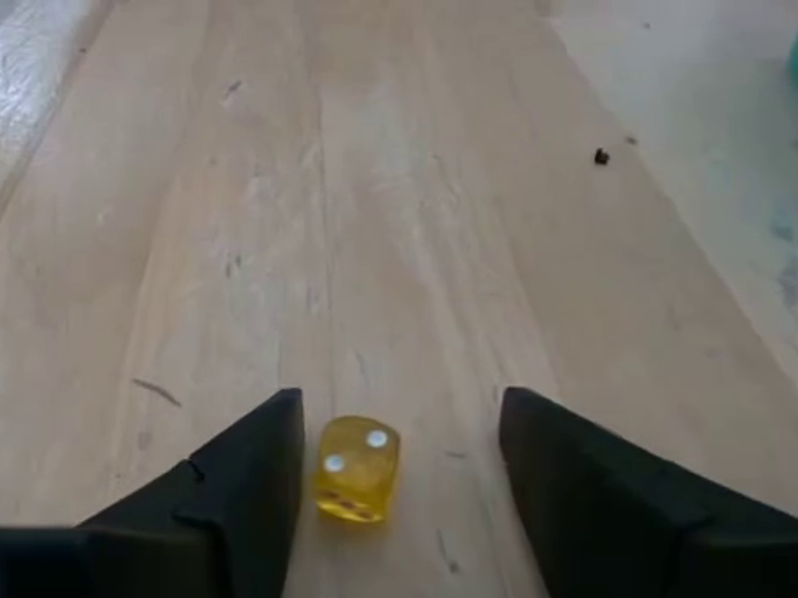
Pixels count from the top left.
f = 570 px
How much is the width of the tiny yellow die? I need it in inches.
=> About 0.5 inches
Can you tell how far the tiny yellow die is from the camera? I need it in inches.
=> About 3.8 inches
